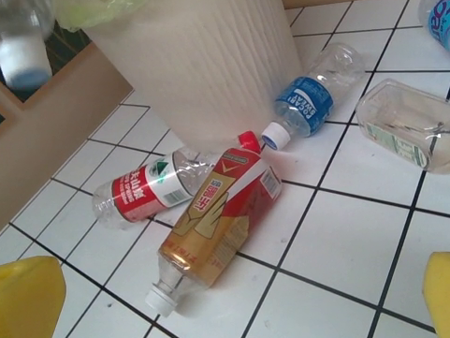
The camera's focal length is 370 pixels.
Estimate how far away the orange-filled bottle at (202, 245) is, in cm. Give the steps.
Physical size: about 17.8 cm
Opposite edges: (157, 312), (261, 159)
Size in pixels = sqrt((261 - 157)^2 + (312 - 159)^2) = 185 px
Depth = focal length * physical size / size in pixels = 370 * 17.8 / 185 = 35.6 cm
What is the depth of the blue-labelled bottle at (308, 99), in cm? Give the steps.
Physical size: about 16.4 cm
Opposite edges: (270, 146), (352, 48)
Size in pixels = sqrt((352 - 270)^2 + (146 - 48)^2) = 128 px
Depth = focal length * physical size / size in pixels = 370 * 16.4 / 128 = 47.4 cm
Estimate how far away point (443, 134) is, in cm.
37.9
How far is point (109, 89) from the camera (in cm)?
84.0
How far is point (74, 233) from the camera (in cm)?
53.9
